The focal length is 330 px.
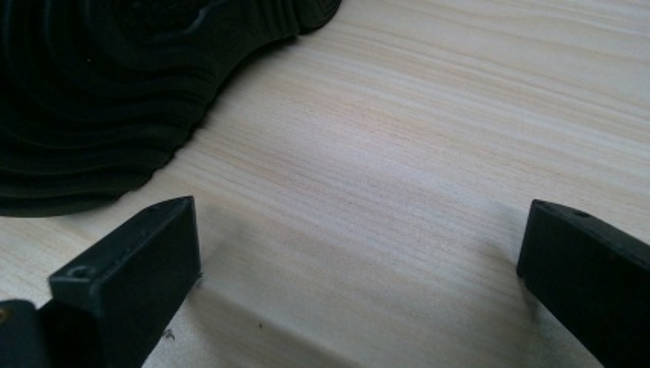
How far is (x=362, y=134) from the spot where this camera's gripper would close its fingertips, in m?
0.026

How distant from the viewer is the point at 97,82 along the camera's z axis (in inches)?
3.24

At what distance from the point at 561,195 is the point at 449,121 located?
44mm

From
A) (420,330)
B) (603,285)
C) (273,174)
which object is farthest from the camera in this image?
(273,174)

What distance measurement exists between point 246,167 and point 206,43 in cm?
4.1

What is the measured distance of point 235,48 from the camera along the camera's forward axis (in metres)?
0.115

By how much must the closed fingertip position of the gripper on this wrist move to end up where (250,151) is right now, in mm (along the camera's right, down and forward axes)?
(-35, -18, 6)

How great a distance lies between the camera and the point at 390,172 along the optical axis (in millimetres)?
114

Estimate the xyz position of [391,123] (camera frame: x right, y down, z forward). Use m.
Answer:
(0.025, -0.022, 0.122)

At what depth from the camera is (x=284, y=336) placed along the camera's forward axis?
9.2 centimetres

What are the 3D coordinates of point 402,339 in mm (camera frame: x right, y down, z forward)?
(21, 43, 91)

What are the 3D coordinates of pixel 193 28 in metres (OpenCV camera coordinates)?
(-0.038, -0.045, 0.096)

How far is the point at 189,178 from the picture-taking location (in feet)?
0.373

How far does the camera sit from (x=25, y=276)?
9.9 centimetres

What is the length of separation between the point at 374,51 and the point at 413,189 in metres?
0.064

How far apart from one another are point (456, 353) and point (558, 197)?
0.062 meters

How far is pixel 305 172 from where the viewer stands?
0.114 metres

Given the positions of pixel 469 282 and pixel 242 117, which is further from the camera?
pixel 242 117

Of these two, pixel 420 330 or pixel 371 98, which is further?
pixel 371 98

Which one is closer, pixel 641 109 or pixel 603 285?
pixel 603 285

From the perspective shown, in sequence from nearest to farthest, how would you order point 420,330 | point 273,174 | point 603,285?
1. point 603,285
2. point 420,330
3. point 273,174

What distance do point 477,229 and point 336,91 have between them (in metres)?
0.071

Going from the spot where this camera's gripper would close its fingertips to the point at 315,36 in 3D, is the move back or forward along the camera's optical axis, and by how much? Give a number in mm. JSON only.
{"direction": "forward", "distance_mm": 31}

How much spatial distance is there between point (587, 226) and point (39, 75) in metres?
0.121

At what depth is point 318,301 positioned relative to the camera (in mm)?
96

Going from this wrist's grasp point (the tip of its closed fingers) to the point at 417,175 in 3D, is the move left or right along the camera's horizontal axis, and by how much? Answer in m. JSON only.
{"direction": "right", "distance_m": 0.023}

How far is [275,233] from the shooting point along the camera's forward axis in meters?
0.105
